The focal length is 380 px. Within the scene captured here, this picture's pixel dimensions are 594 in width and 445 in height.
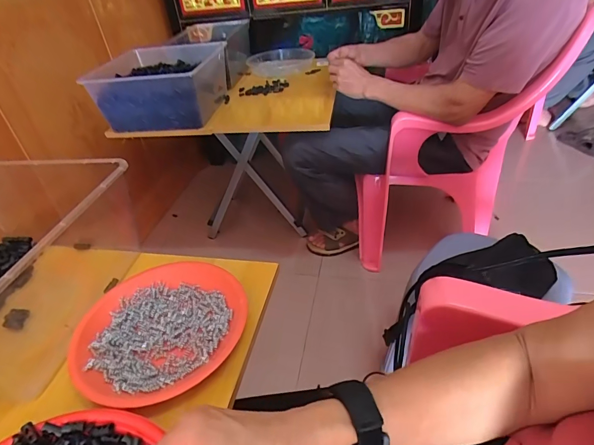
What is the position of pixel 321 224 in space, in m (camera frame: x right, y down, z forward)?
(0.084, 0.006, 1.315)

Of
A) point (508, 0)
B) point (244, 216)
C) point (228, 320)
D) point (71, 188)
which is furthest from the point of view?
point (244, 216)

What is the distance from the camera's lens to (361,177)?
107.3cm

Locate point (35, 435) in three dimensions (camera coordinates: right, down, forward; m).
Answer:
(-0.229, 0.187, 0.332)

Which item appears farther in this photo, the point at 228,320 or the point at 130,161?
the point at 130,161

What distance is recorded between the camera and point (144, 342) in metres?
0.435

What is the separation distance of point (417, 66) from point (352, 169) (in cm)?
45.6

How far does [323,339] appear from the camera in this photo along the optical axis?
109.9cm

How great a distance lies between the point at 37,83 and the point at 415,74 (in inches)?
42.22

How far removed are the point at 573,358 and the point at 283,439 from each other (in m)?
0.213

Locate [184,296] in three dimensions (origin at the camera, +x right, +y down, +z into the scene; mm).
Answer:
(-145, 96, 486)

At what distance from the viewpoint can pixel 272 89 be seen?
111.4 centimetres

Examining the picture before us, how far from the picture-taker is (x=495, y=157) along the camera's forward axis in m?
1.023

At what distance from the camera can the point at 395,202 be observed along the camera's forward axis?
3.761ft

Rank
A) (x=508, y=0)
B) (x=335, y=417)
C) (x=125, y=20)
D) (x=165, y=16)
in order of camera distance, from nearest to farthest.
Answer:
(x=335, y=417) < (x=508, y=0) < (x=125, y=20) < (x=165, y=16)

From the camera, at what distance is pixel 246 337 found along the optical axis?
44.4 cm

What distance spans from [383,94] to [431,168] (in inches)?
10.53

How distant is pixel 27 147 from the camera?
3.129 ft

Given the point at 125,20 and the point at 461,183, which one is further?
the point at 125,20

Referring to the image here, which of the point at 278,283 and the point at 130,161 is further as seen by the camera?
the point at 130,161

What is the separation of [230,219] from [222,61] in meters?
0.742

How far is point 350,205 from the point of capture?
3.989 ft

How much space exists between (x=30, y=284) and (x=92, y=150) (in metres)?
0.760
